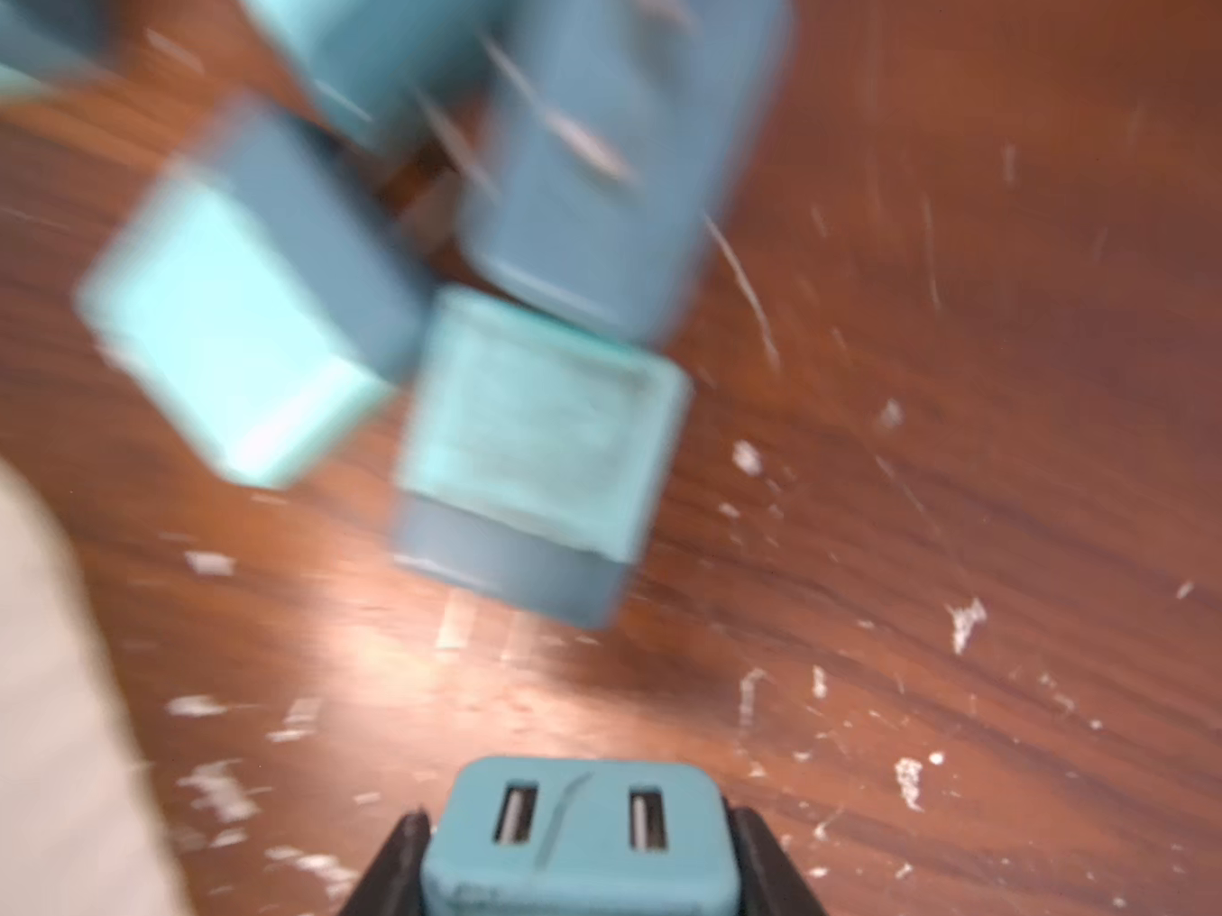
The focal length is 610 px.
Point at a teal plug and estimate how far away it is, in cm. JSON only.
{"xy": [582, 881], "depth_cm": 6.6}
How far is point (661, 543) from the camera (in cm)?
13.3
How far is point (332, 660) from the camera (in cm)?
14.7
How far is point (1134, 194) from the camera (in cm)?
10.8
